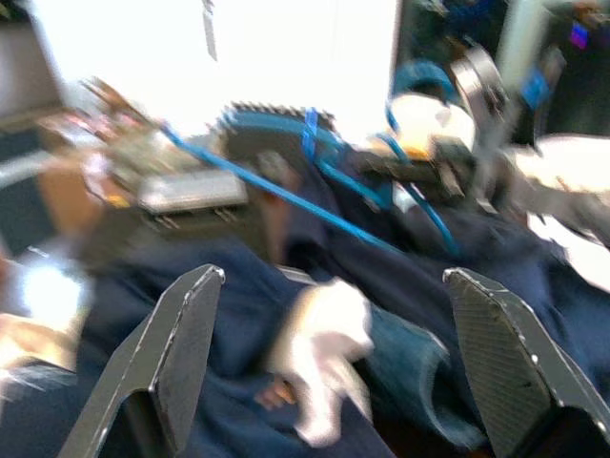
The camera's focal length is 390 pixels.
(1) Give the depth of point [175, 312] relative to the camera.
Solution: 8.0 cm.
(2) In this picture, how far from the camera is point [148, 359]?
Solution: 6.9 cm.
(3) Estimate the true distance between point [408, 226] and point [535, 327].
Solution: 32.8 cm.
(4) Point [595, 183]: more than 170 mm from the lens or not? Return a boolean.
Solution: True
